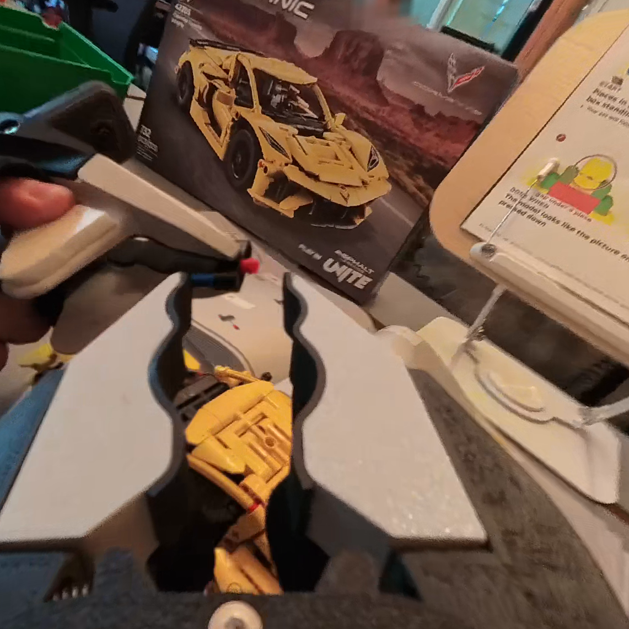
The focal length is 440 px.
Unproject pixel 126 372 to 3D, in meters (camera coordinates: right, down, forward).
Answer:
(-0.040, 0.012, 0.087)

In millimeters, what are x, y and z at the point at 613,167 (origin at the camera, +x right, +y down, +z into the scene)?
(233, -116, 405)

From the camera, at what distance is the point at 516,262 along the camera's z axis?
0.399 meters

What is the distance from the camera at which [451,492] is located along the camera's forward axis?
2.86 inches

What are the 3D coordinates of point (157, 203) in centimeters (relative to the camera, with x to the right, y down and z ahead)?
(-5.4, -3.7, 14.3)

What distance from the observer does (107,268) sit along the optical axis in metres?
0.175

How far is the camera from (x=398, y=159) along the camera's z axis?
478 mm

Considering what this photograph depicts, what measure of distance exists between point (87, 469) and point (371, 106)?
478mm

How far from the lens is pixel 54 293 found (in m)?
0.170

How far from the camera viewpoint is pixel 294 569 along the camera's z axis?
18.0cm

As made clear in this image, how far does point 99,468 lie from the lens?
0.067 meters

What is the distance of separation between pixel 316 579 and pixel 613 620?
14.4 centimetres

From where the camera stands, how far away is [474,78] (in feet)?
1.442

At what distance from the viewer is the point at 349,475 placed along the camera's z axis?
7.3 centimetres
